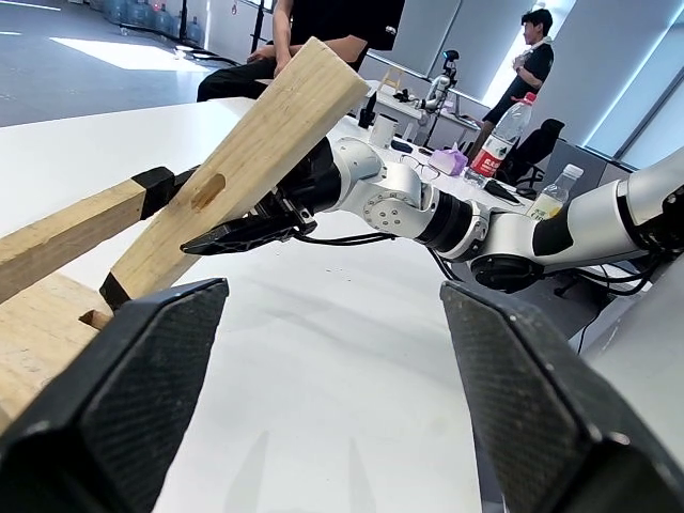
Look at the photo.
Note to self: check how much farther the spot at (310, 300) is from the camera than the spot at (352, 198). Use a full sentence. Along the viewing axis, the spot at (310, 300) lies beyond the spot at (352, 198) by 8.2 cm.
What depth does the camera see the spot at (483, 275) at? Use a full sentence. The distance from the camera to the spot at (483, 275) comes out to 34.7 cm.
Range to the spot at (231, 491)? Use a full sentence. From where the picture was taken, the spot at (231, 491) is about 21.2 cm away.
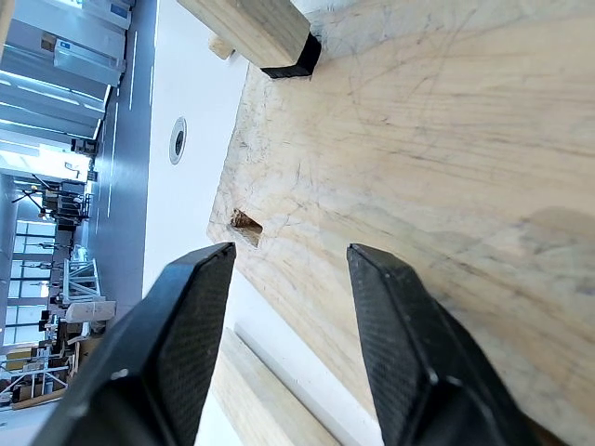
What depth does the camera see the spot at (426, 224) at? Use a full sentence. The distance from the camera to the spot at (426, 224) comes out to 9.8 cm.
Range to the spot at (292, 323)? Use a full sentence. From where the picture was taken, the spot at (292, 323) is about 15.0 cm away.
